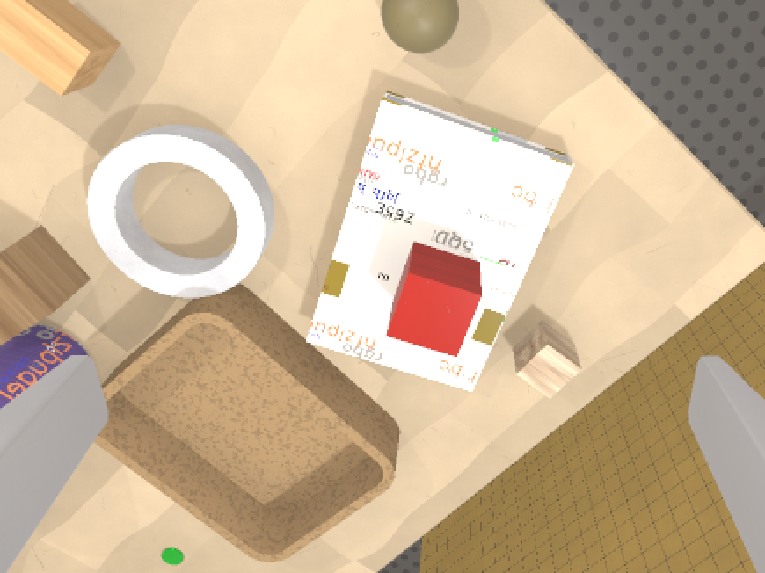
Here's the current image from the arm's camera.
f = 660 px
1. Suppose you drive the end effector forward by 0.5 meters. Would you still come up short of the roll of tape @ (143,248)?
No.
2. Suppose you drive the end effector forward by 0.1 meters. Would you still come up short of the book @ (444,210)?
Yes.
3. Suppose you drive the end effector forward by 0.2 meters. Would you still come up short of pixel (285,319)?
Yes.
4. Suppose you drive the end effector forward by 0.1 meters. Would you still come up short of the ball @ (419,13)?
Yes.
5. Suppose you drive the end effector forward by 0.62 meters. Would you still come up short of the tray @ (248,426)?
No.
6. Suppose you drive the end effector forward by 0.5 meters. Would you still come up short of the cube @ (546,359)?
No.
